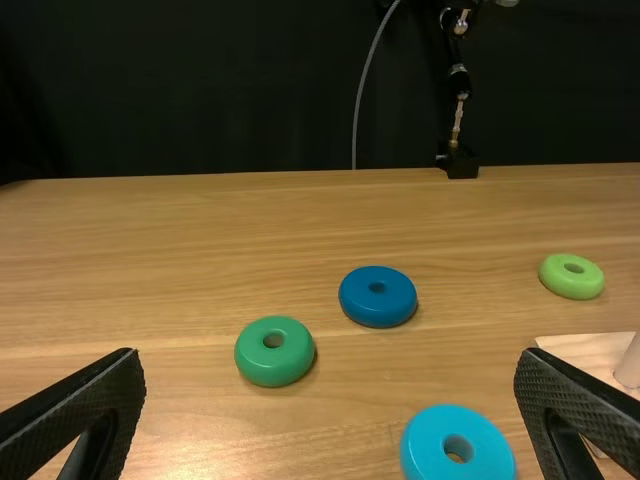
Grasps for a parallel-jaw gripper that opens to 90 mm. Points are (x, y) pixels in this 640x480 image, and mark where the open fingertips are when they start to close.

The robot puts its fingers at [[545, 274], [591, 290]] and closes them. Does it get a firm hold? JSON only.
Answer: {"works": false, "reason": "too_narrow"}

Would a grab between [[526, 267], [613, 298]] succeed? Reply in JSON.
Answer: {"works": true}

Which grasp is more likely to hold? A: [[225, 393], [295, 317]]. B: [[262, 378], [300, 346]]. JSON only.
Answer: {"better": "A", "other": "too_narrow"}

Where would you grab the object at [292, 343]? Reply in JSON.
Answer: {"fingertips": [[220, 363], [327, 350]]}

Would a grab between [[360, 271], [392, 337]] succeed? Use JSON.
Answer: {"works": true}

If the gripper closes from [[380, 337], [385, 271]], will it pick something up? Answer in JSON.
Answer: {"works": true}

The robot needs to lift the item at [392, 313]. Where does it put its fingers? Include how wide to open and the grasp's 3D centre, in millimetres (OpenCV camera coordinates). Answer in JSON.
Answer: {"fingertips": [[328, 294], [427, 306]], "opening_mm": 87, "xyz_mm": [47, 55, 345]}

